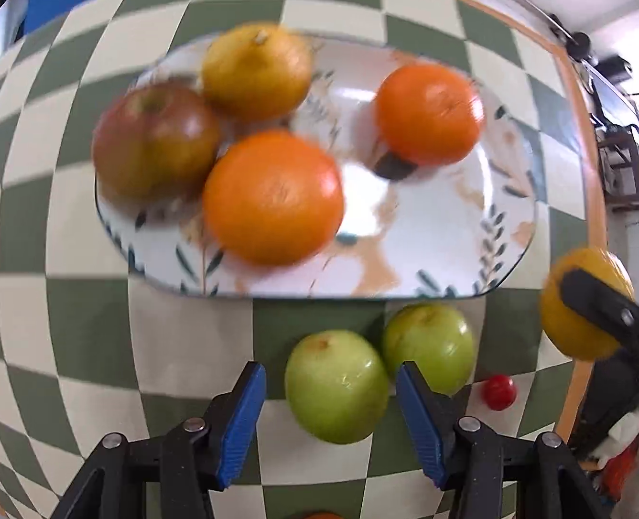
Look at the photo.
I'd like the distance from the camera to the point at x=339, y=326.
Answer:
15.9 centimeters
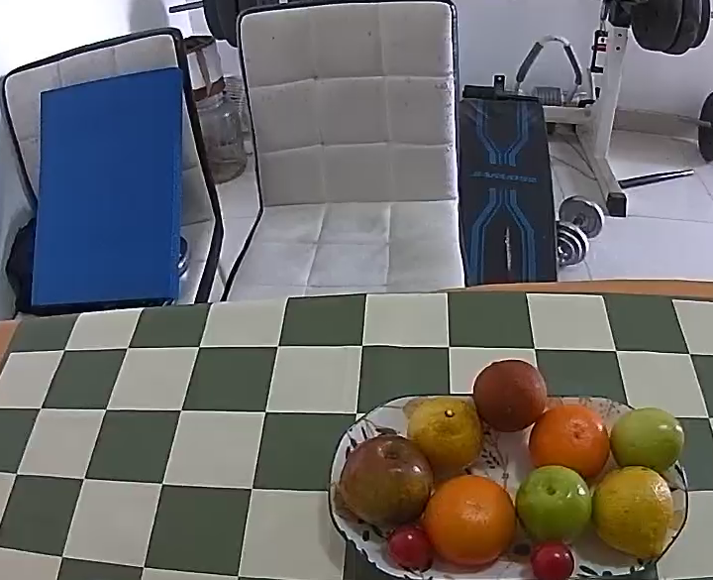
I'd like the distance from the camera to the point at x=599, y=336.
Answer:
54.8 centimeters
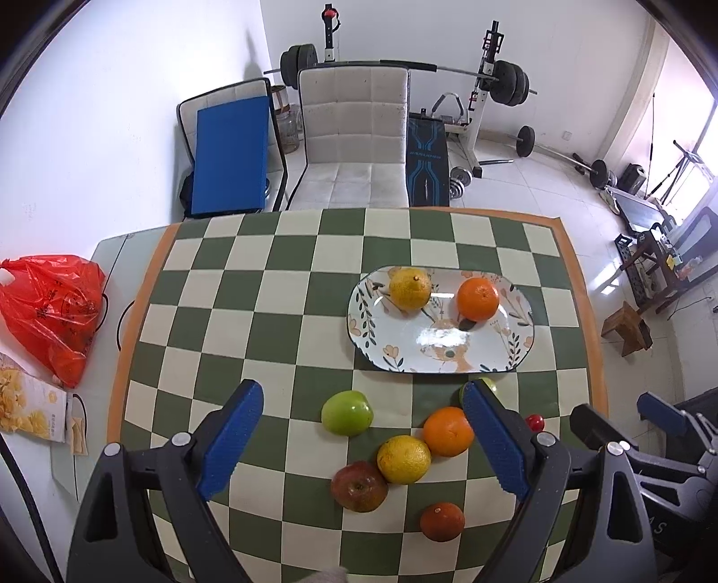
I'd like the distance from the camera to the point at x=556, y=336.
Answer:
37.1 centimeters
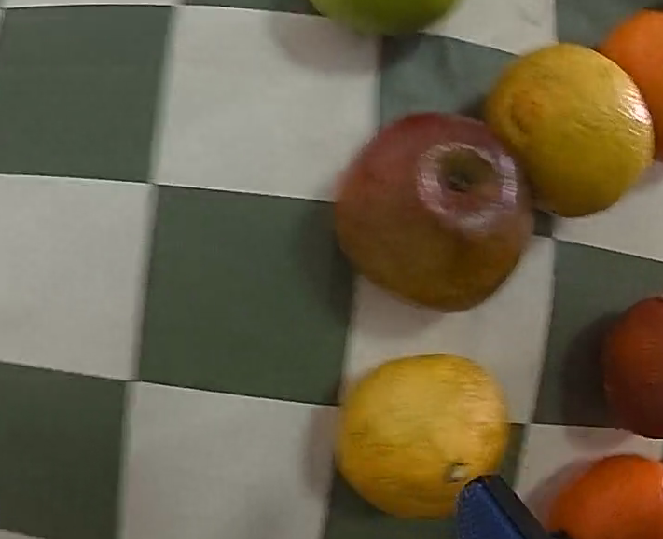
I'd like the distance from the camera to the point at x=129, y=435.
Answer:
20.0 centimeters
